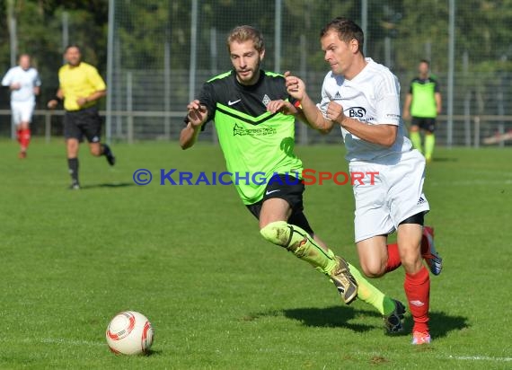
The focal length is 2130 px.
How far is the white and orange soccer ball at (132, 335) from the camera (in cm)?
1245.3
